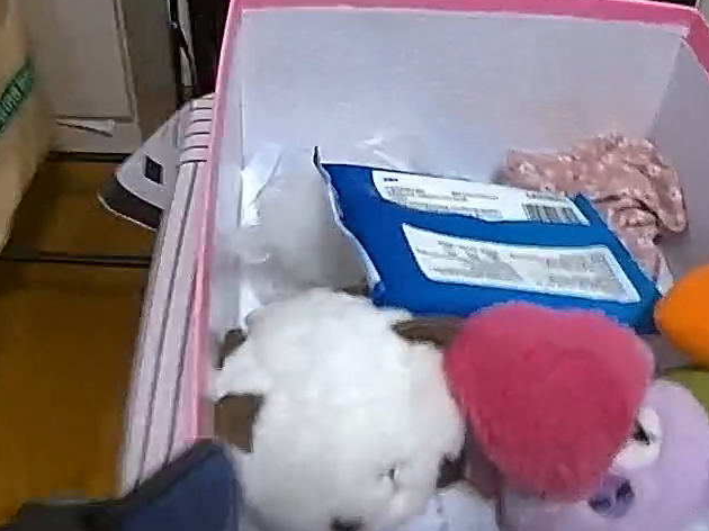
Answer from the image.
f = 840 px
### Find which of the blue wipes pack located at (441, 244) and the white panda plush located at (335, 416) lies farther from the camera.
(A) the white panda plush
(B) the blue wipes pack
(B)

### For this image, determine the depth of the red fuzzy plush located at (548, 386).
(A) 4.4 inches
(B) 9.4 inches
(B)

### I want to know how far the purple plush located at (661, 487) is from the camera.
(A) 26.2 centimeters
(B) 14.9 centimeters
(A)

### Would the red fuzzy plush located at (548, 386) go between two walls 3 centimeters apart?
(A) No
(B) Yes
(A)

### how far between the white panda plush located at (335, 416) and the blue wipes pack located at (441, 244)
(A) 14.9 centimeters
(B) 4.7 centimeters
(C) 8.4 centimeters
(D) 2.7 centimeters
(C)

